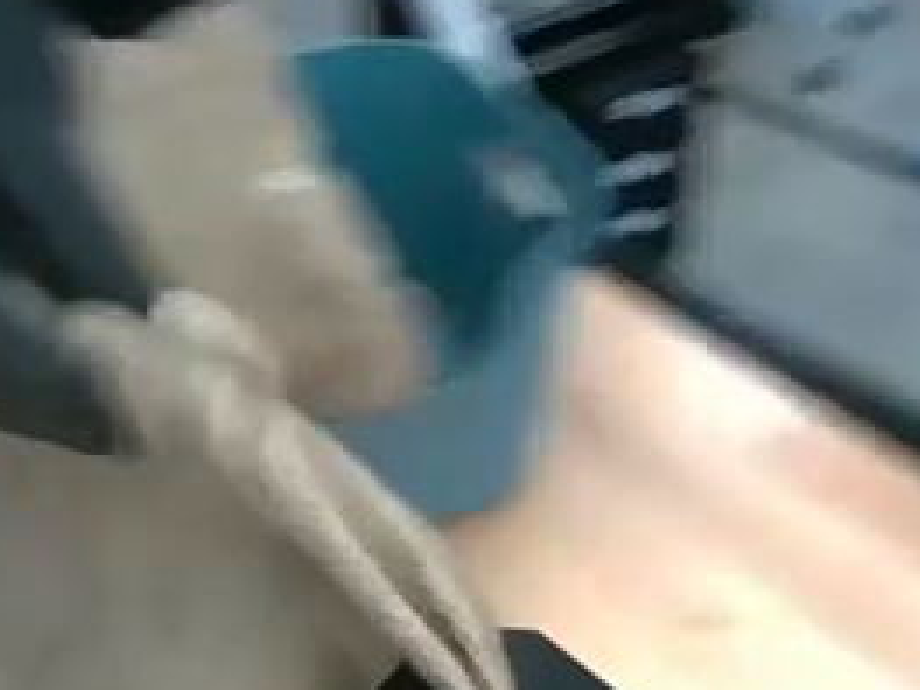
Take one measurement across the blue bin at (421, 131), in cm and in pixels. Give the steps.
True span ≈ 18.4 cm
Opposite edges: (442, 53), (491, 506)
Span in pixels = √((491 − 442)² + (506 − 53)²) = 456 px
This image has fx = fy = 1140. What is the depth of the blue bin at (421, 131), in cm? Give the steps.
Depth = focal length × true span ÷ span in pixels = 1140 × 18.4 ÷ 456 = 46.0 cm
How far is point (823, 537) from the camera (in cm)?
41.9
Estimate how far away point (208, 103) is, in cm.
32.9
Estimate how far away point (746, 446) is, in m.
0.458
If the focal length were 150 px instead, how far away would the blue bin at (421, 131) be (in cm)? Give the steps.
Depth = focal length × true span ÷ span in pixels = 150 × 18.4 ÷ 456 = 6.1 cm
